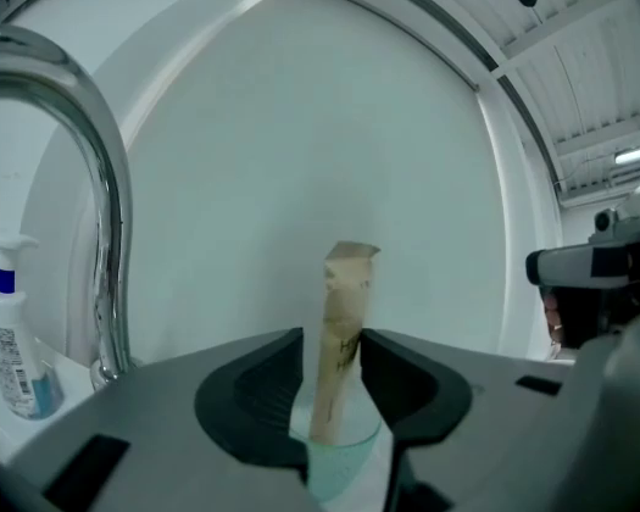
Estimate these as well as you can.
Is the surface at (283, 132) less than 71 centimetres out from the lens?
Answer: Yes.
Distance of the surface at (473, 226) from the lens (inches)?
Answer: Somewhere near 24.0 inches.
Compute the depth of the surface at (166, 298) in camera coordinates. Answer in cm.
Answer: It's roughly 28.2 centimetres from the lens.
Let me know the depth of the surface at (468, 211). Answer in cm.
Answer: Approximately 60.2 centimetres.
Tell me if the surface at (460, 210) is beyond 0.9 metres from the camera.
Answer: No.
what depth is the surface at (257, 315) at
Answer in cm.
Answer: It's about 33.5 centimetres away.
